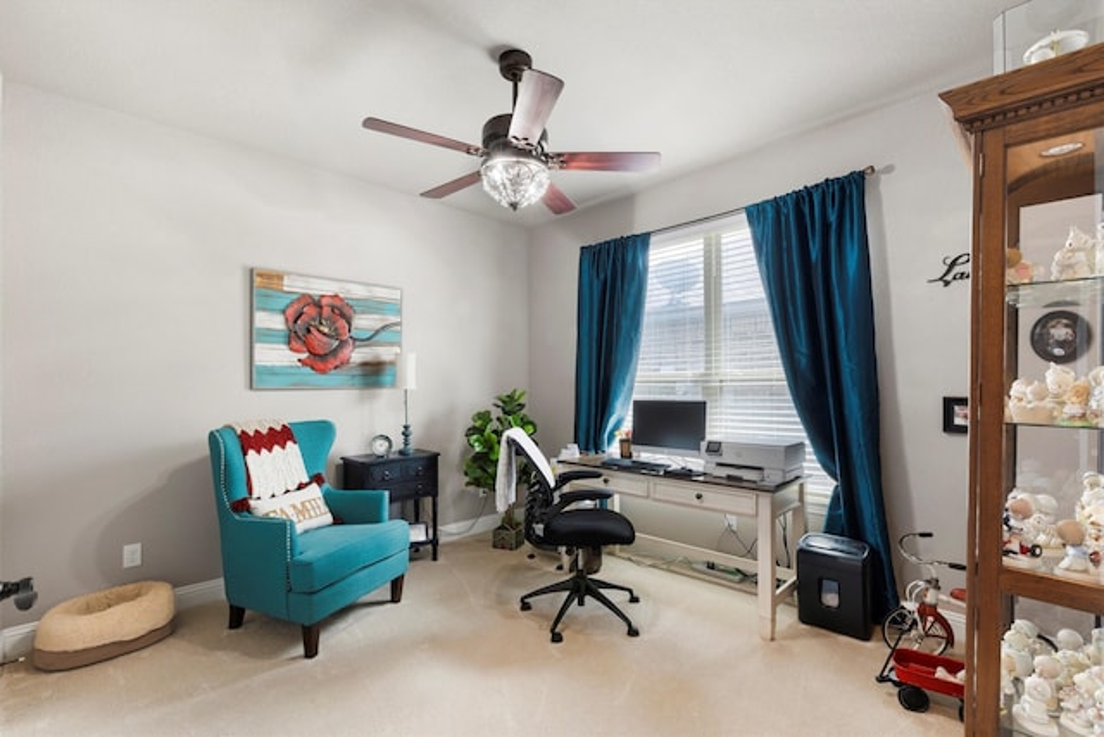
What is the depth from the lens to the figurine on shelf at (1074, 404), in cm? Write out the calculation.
Edge pixels: (1080, 378), (1080, 425)
Real size parallel to the image plane ≈ 11.3 cm
Size in the image = 425 - 378 = 47 px
Focal length ≈ 500 px
Depth = focal length × real size / size in the image = 500 × 11.3 / 47 = 120.2 cm
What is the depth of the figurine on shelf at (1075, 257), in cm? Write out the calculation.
Edge pixels: (1073, 226), (1073, 279)
Real size parallel to the image plane ≈ 13.1 cm
Size in the image = 279 - 226 = 53 px
Depth = focal length × real size / size in the image = 500 × 13.1 / 53 = 123.6 cm
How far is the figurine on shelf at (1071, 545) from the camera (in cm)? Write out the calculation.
Edge pixels: (1071, 519), (1075, 572)
Real size parallel to the image plane ≈ 12.7 cm
Size in the image = √((1075 - 1071)² + (572 - 519)²) = 53 px
Depth = focal length × real size / size in the image = 500 × 12.7 / 53 = 119.8 cm
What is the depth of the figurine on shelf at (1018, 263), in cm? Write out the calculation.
Edge pixels: (1015, 246), (1015, 284)
Real size parallel to the image plane ≈ 9.3 cm
Size in the image = 284 - 246 = 38 px
Depth = focal length × real size / size in the image = 500 × 9.3 / 38 = 122.4 cm
